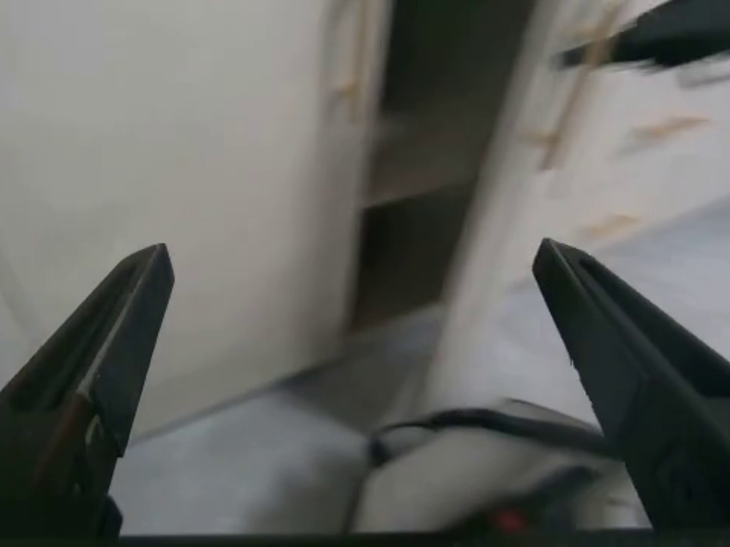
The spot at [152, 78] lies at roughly 0.43 m from the camera.
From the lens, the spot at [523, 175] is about 0.51 m away.
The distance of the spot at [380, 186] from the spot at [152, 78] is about 0.34 m.
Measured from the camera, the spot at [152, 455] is 0.76 m away.
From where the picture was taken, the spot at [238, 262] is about 0.65 m away.
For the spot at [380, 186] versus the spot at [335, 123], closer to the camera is the spot at [335, 123].
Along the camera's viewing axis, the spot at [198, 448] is 0.78 m out.
